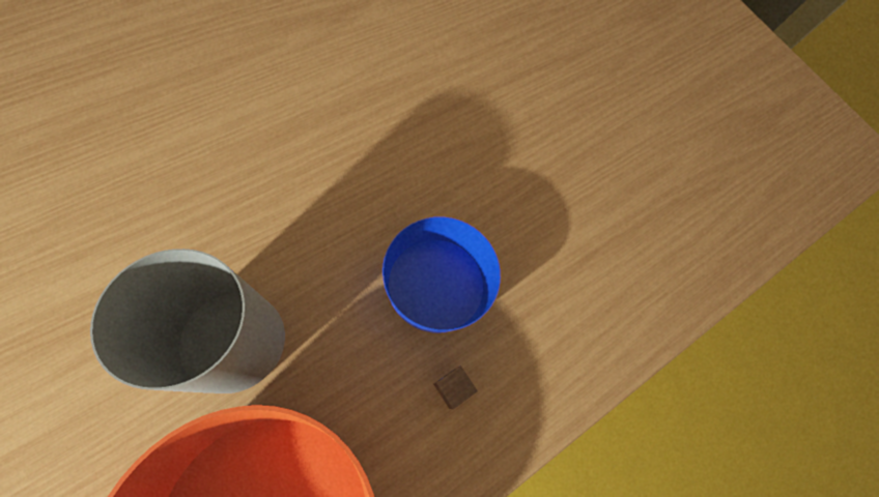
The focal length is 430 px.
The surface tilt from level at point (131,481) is 84 degrees.
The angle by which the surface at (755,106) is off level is 0 degrees.
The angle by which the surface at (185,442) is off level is 83 degrees.
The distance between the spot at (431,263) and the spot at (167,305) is 0.265 m.
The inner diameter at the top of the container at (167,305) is 0.101 m.
